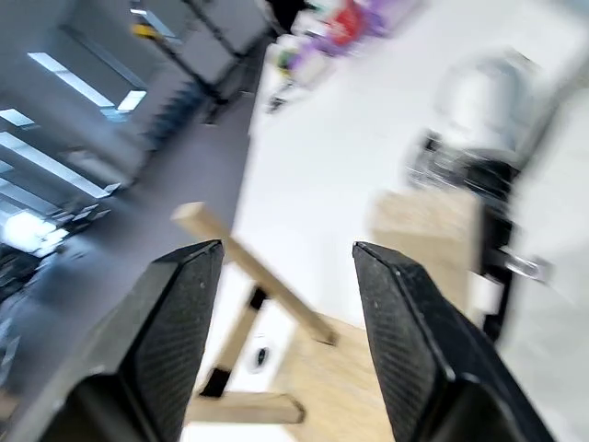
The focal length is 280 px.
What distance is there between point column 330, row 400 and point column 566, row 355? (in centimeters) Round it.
22 cm.
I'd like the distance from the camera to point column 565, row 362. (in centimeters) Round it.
22 cm.
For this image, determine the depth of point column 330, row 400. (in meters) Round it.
0.32 m.
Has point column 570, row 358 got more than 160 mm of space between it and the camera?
Yes.
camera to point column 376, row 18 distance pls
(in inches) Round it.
25 in.
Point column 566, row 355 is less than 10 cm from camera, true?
No.
